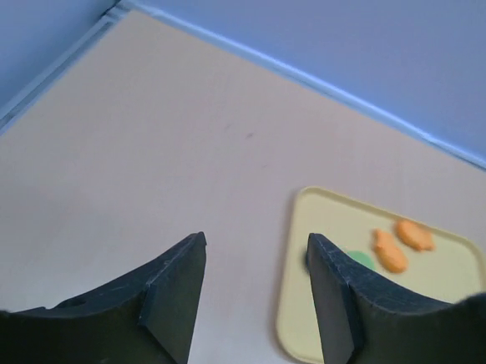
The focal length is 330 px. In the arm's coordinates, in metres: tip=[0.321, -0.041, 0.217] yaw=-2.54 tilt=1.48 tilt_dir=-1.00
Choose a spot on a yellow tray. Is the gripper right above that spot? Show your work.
Yellow tray: pixel (448, 274)
Spot straight below the gripper: (196, 335)
Offset right in the picture ~ 0.338 m
Offset up in the picture ~ 0.102 m
Picture right, in the arm's axes = (cos(yaw), sin(yaw)) = (cos(-2.54), sin(-2.54)) = (-0.824, -0.566)
Picture up, in the arm's axes = (-sin(yaw), cos(yaw)) = (0.566, -0.824)
Move = offset right * picture right + offset up * picture up = 0.338 * (-0.824, -0.566) + 0.102 * (0.566, -0.824) = (-0.221, -0.275) m
Goal = tip + move = (0.321, -0.041) + (-0.221, -0.275) = (0.100, -0.316) m
Length of the move = sqrt((-0.221)**2 + (-0.275)**2) = 0.353 m
Lined up (within 0.02 m)? 0.353 >= 0.02, so no
